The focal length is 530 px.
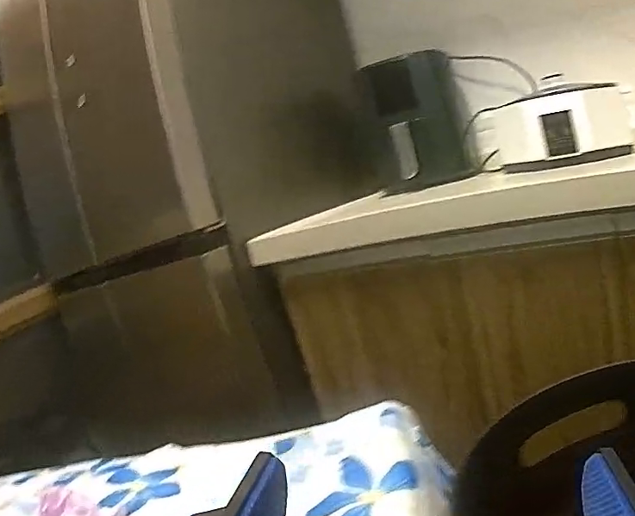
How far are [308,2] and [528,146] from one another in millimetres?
692

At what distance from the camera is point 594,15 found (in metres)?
1.019

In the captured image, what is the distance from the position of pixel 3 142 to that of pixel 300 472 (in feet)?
4.633

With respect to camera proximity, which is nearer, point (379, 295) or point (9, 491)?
point (9, 491)

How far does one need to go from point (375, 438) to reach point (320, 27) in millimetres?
1102

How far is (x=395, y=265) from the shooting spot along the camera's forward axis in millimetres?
852

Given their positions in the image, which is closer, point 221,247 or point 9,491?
point 9,491

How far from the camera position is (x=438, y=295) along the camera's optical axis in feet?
2.693

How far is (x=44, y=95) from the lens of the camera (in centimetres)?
110.7

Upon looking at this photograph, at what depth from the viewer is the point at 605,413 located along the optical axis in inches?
11.54

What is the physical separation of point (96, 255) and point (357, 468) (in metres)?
0.897

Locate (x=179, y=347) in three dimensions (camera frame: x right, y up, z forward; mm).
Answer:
(-279, -169, 1031)

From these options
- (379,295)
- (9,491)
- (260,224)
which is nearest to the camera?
(9,491)

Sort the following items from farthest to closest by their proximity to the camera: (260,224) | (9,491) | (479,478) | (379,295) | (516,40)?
(516,40) → (260,224) → (379,295) → (9,491) → (479,478)

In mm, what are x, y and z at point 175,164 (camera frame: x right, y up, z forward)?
(-249, 165, 895)

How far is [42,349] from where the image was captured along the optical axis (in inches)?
53.64

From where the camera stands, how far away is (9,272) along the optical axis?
135.2cm

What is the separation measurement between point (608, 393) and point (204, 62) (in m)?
0.905

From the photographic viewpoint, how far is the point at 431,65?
1102 mm

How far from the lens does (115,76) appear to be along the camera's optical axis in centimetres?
93.3

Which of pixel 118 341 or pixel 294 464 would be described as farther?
pixel 118 341

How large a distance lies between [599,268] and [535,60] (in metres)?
0.679

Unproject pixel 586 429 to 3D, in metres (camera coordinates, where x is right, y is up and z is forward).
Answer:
(0.169, -0.108, 0.294)
